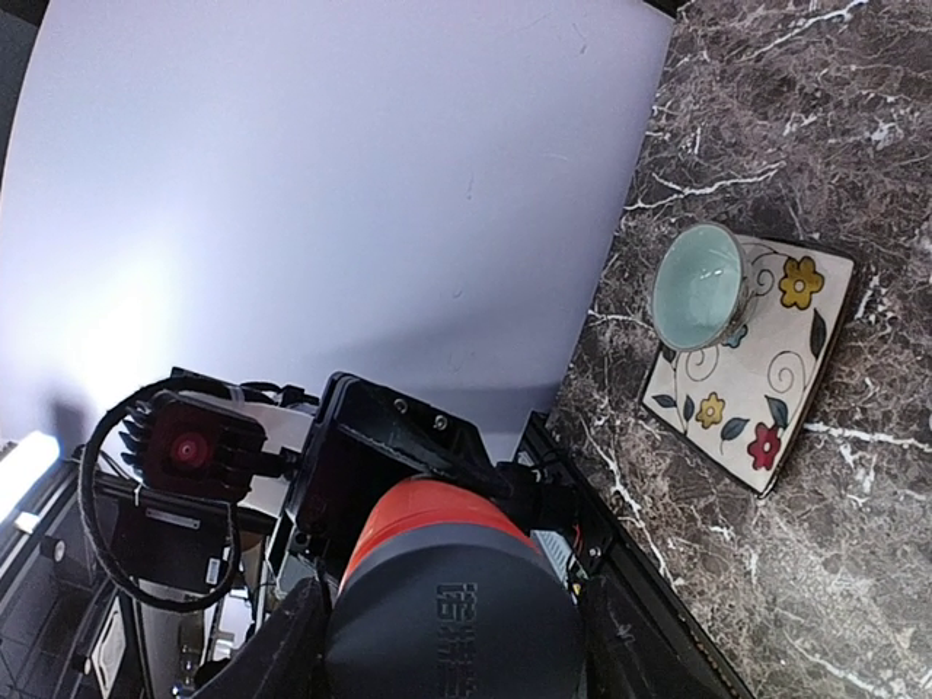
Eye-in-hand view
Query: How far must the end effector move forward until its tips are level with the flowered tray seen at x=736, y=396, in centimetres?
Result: 28.4 centimetres
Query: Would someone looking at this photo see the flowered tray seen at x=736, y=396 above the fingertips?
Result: yes
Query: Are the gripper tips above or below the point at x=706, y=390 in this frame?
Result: below
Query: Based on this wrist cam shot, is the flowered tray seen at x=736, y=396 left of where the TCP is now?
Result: no
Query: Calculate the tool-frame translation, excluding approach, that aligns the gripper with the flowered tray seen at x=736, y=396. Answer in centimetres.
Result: 25.6 centimetres right, 12.4 centimetres down
